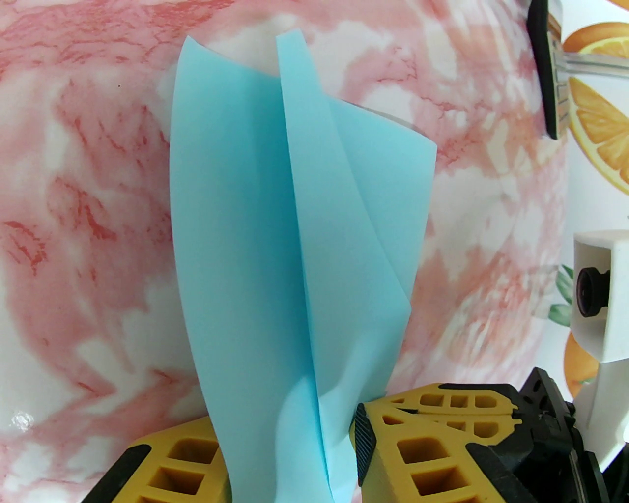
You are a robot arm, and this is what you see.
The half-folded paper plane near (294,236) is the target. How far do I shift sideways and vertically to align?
right: 3 millimeters / up: 47 millimeters
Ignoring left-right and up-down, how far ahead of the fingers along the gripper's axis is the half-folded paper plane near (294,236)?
18 millimeters
